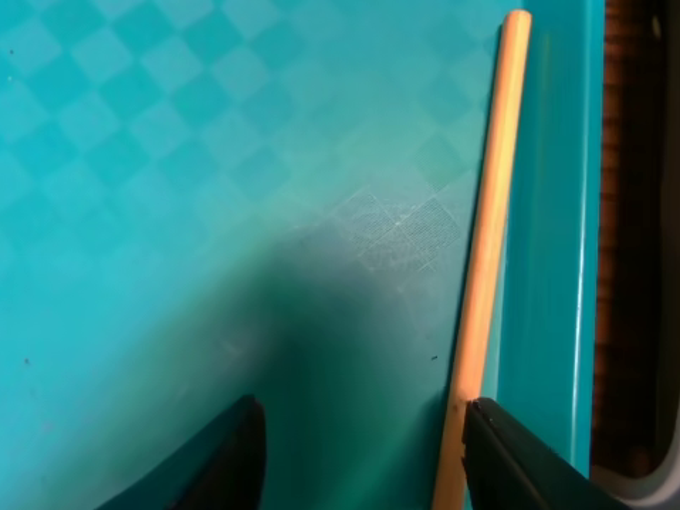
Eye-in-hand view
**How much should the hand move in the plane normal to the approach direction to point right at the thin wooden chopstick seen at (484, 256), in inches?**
1.2 inches right, 0.9 inches up

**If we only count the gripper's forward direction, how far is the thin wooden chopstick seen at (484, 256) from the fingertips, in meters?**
roughly 0.032 meters

